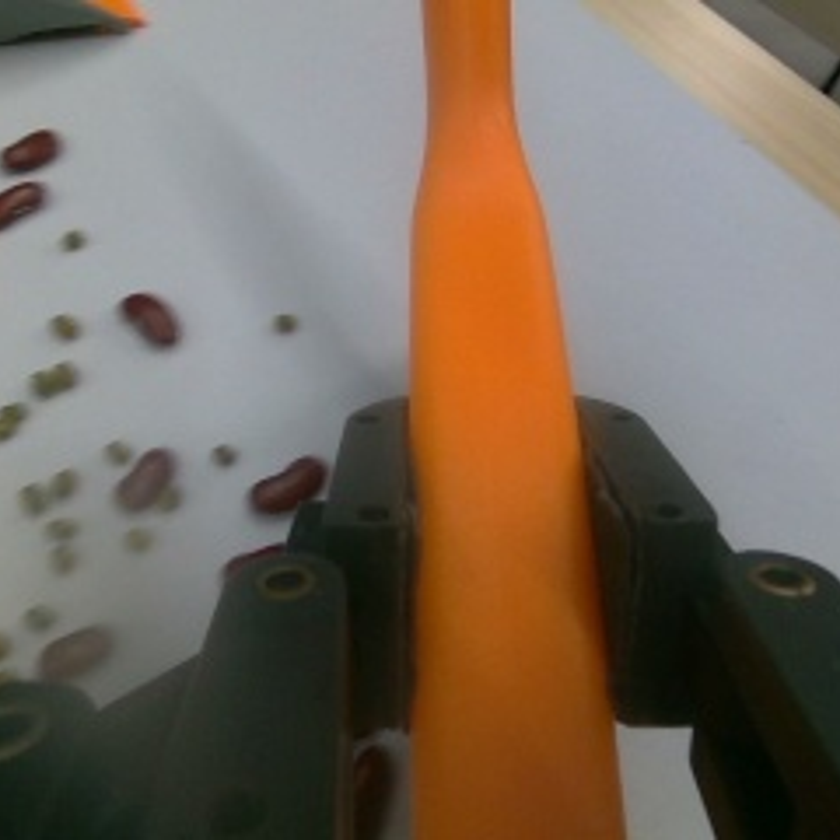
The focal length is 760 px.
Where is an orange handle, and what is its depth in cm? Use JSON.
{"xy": [512, 715], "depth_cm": 7.5}
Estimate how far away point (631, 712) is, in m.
0.079
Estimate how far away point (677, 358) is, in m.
0.200
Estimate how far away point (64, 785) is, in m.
0.053
